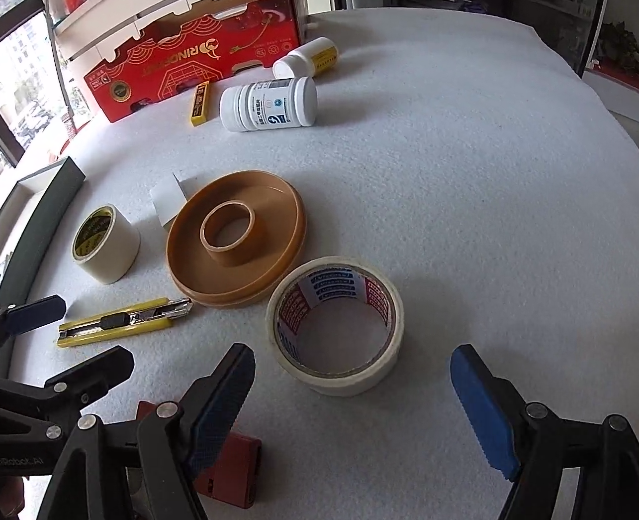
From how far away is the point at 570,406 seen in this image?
0.094 meters

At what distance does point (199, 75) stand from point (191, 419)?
0.363 m

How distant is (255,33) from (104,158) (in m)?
0.216

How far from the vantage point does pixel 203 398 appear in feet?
0.263

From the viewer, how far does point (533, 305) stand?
123 mm

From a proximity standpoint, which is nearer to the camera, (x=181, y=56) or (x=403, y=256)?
(x=403, y=256)

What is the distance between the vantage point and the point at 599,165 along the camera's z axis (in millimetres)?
160

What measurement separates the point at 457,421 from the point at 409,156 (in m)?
0.157

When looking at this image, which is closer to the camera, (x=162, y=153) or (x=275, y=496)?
(x=275, y=496)

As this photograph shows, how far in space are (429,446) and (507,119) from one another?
238 mm

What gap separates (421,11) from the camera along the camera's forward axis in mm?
364

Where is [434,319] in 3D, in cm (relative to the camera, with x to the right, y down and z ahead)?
(5.2, 2.7, 13.0)

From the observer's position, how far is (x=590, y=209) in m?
0.142

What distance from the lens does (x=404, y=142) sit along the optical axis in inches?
7.61

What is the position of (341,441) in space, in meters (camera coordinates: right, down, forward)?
(0.008, 0.075, 0.111)

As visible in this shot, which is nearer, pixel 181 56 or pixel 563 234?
pixel 563 234

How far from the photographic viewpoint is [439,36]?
30.1 centimetres
